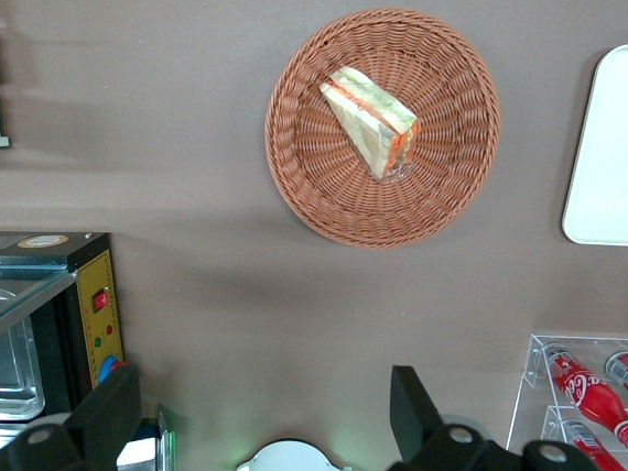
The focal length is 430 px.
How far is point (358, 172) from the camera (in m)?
0.59
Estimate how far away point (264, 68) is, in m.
0.57
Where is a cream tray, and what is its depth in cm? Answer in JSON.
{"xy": [610, 153], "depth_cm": 58.1}
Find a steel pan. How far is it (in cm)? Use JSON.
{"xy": [11, 380], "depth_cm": 59.2}
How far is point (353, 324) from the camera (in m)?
0.66
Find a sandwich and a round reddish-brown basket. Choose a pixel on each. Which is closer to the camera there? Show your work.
Sandwich: pixel (372, 122), depth ≈ 47.6 cm
Round reddish-brown basket: pixel (309, 190), depth ≈ 58.5 cm
Comparison: 47.6 < 58.5
Closer to the camera: sandwich
